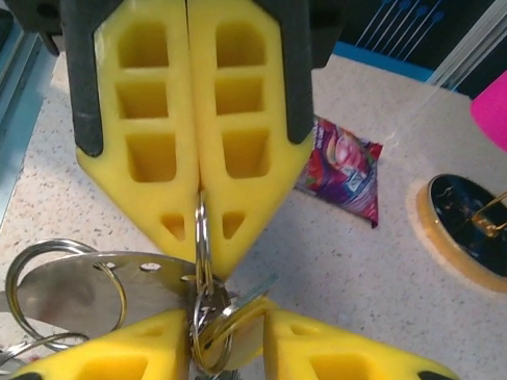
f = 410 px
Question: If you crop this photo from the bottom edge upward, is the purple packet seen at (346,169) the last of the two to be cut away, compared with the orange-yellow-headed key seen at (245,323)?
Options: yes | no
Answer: yes

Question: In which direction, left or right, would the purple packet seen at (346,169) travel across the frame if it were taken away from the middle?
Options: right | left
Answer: right

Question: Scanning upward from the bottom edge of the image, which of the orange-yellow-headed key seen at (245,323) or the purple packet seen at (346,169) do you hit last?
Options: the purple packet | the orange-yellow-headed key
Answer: the purple packet

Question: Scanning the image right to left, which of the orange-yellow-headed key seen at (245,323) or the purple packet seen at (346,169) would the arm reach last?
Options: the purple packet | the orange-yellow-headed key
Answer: the orange-yellow-headed key

